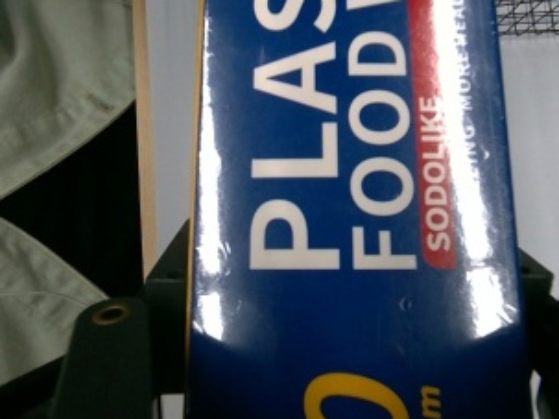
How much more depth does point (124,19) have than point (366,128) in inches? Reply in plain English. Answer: The front-to-back separation from point (366,128) back to point (124,19) is 10.7 inches.
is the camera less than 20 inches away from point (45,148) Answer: Yes
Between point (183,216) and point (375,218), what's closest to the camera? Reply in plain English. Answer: Measured from the camera, the closer of point (183,216) and point (375,218) is point (375,218).
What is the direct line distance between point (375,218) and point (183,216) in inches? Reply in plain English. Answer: Going straight from point (375,218) to point (183,216) covers 8.8 inches.
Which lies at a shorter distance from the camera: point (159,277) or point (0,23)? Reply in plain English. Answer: Between point (159,277) and point (0,23), the one more in the foreground is point (159,277).
